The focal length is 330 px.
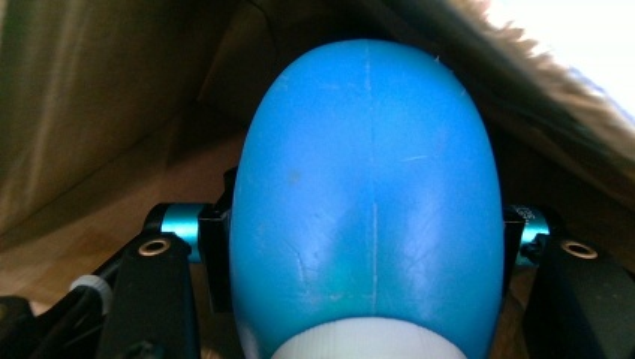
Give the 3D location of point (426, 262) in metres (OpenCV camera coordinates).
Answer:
(0.020, 0.016, 0.061)

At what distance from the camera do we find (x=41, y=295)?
67 mm

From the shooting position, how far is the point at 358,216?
6.2 cm

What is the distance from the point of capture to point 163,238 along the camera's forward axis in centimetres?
7.4

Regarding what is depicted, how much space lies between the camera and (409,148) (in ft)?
0.215

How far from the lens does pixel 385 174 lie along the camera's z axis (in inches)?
2.52

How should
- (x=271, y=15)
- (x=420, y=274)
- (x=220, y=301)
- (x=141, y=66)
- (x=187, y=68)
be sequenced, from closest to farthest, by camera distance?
(x=420, y=274) → (x=220, y=301) → (x=141, y=66) → (x=187, y=68) → (x=271, y=15)

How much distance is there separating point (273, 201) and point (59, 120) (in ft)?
0.185

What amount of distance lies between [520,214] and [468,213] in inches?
1.25

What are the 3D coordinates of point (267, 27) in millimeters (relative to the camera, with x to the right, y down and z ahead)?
(-30, -92, 195)

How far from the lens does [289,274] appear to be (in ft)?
0.201

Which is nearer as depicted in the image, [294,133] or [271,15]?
[294,133]

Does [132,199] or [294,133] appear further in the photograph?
[132,199]

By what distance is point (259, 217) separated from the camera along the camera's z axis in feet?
0.217

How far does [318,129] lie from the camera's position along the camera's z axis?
68mm

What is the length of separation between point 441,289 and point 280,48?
6.97 inches

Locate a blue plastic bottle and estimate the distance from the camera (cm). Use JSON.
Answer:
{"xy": [366, 202], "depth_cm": 6.3}
